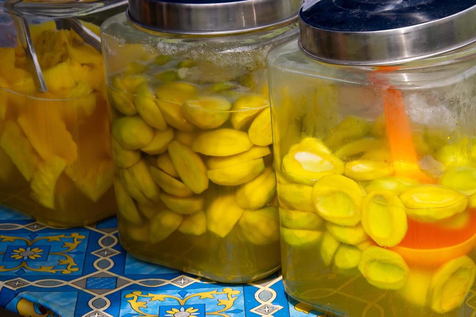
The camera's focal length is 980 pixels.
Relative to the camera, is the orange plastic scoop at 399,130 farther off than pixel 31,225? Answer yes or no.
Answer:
no
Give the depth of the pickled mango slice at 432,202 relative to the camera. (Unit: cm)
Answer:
approx. 87.4 cm
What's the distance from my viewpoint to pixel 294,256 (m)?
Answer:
approx. 0.988 m
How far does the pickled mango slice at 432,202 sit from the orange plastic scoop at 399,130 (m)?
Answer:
approx. 0.071 m
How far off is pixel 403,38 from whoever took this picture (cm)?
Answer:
approx. 85.5 cm
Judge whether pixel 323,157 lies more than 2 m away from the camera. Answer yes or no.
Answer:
no
